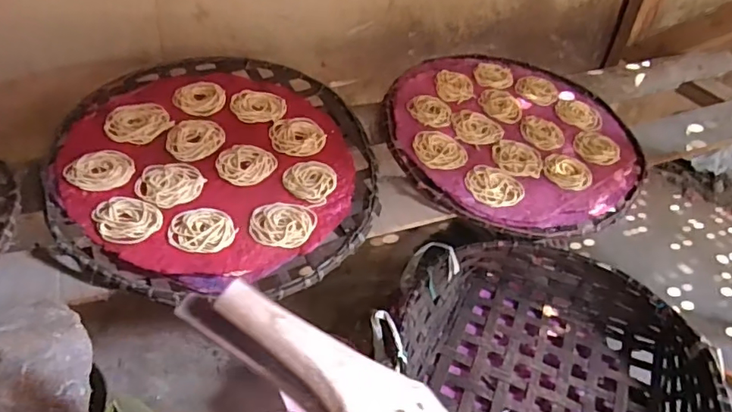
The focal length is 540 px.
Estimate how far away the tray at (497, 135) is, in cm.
80.5
